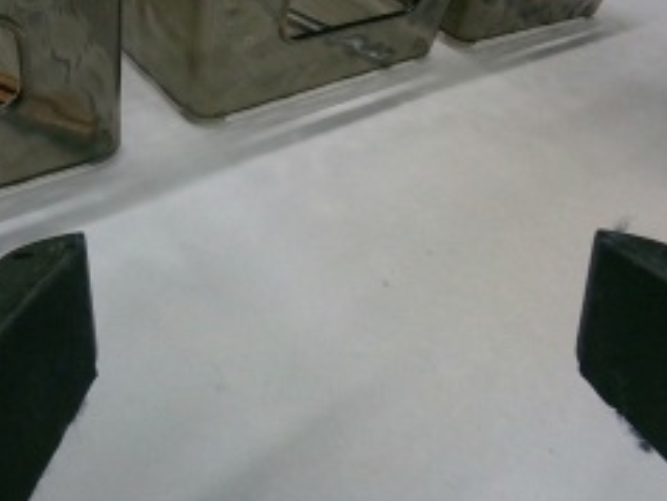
From where this photo was taken, how far away is the surface at (313, 356), in m? ~0.178 metres.
Looking at this photo, what's the depth of the surface at (462, 311), in m? ~0.205 metres.
how far apart the surface at (401, 91) and the surface at (313, 356)
(Unit: m) ~0.161 metres.
Is the separation between the surface at (401, 91) and the camera under 0.1 metres? No.
Estimate how far from the lens the surface at (507, 212) is. (Unit: m) ~0.247 metres.
Seen from the camera, which is farther off, the surface at (645, 378) or the surface at (313, 316)? The surface at (313, 316).
Give the 3D distance separating the surface at (313, 316) and the surface at (462, 311). (Unit: m) ~0.051 metres.
The surface at (170, 316): less than 0.11 metres from camera? No.
